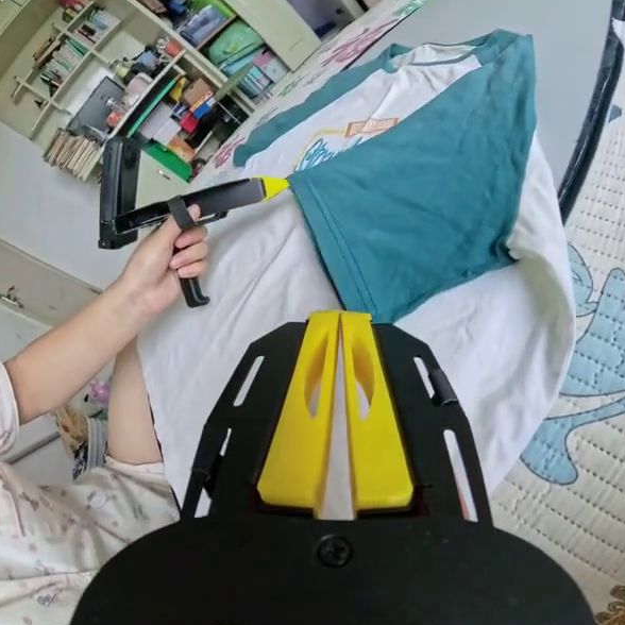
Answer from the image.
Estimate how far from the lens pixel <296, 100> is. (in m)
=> 0.649
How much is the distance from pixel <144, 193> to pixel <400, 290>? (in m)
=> 2.632
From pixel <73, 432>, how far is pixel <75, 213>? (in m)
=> 2.344
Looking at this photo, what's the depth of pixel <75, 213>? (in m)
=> 2.349
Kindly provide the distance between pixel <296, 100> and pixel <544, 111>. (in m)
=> 0.626
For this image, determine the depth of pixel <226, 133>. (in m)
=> 2.349
